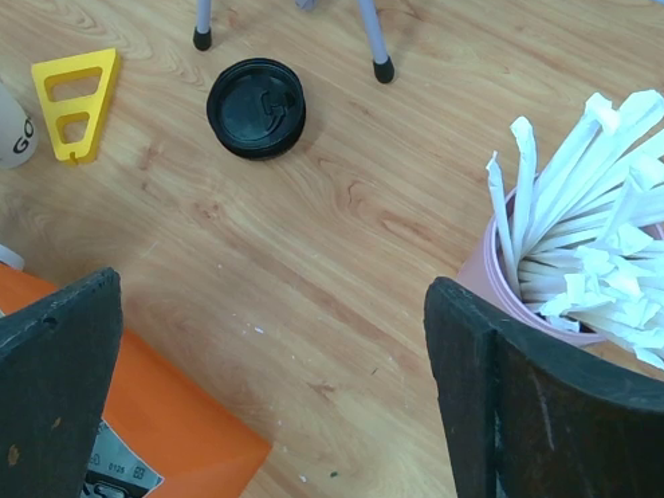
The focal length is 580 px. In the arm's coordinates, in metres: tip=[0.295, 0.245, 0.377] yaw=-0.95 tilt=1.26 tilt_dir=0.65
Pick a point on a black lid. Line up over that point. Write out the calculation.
Black lid: at (255, 105)
Where the gripper would land: (338, 395)
Error right in the picture ≈ -0.068 m
Error up in the picture ≈ 0.263 m
Picture right, in the arm's axes = (cos(yaw), sin(yaw)) = (cos(-0.95), sin(-0.95)) = (0.582, -0.813)
Picture up, in the arm's axes = (-sin(yaw), cos(yaw)) = (0.813, 0.582)
Move = error right × picture right + error up × picture up = -0.068 × (0.582, -0.813) + 0.263 × (0.813, 0.582) = (0.174, 0.208) m
Target = tip + move = (0.295, 0.245) + (0.174, 0.208) = (0.469, 0.453) m
Distance to move = √(0.174² + 0.208²) = 0.271 m
Already lined up (within 0.02 m)? 0.271 ≥ 0.02, so no
